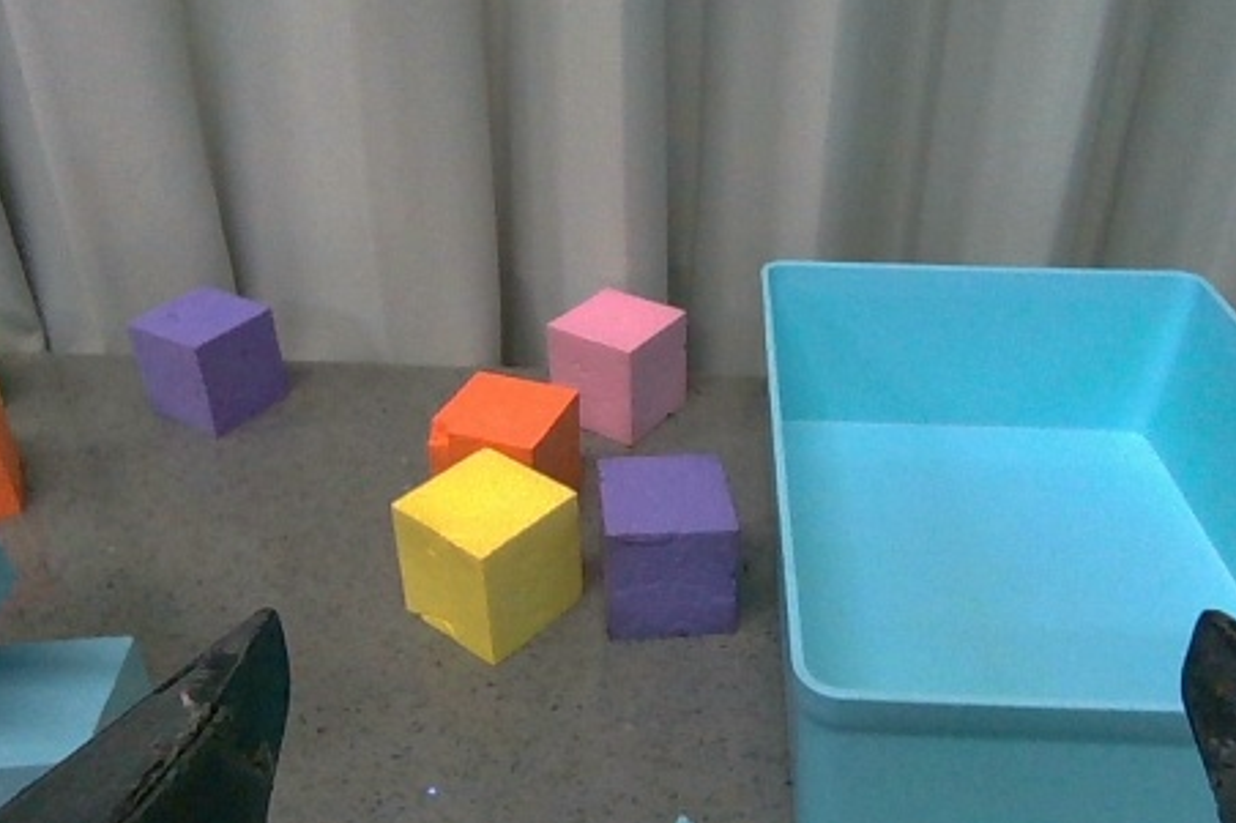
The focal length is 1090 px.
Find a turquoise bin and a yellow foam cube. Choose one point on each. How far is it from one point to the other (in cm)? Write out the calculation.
Turquoise bin: pixel (1040, 466), depth: about 60.8 cm
Yellow foam cube: pixel (488, 534), depth: about 45.6 cm
Difference in the image plane: about 29.0 cm
Depth difference = 60.8 - 45.6 = 15.2 cm
Total distance = sqrt(difference in the image plane^2 + depth difference^2) = sqrt(29.0^2 + 15.2^2) = 32.7 cm
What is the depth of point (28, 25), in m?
0.587
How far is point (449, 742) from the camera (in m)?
0.441
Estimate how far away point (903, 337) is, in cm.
62.5
